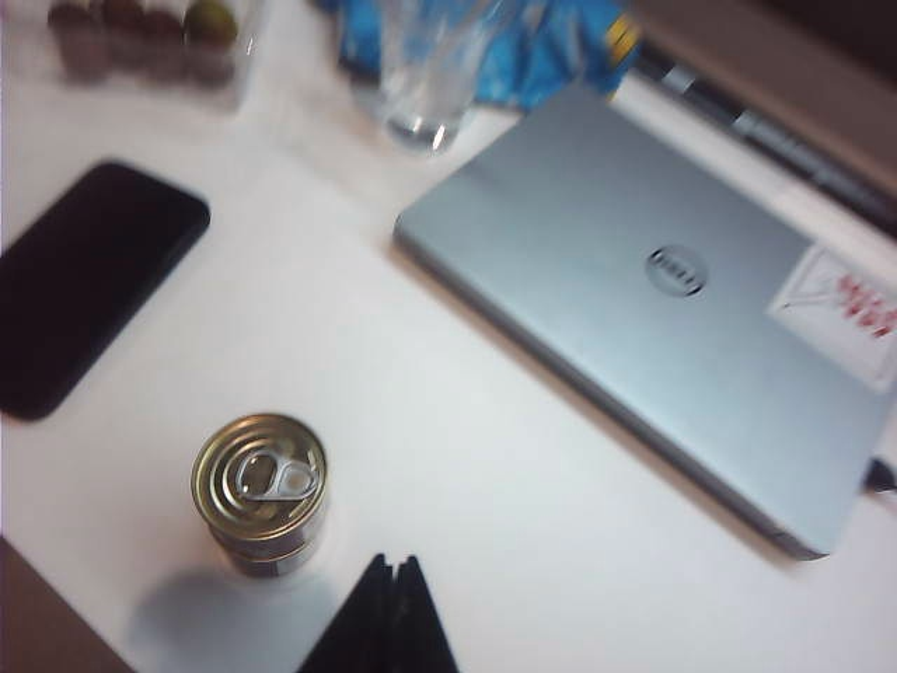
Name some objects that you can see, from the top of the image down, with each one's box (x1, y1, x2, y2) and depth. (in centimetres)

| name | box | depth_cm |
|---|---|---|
| clear plastic fruit container | [0, 0, 266, 109] | 45.0 |
| clear drinking glass | [378, 0, 516, 153] | 39.2 |
| blue plastic package | [318, 0, 639, 109] | 52.2 |
| silver laptop | [395, 87, 894, 558] | 42.4 |
| black smartphone | [0, 163, 210, 419] | 36.2 |
| small metal can | [191, 414, 328, 576] | 26.4 |

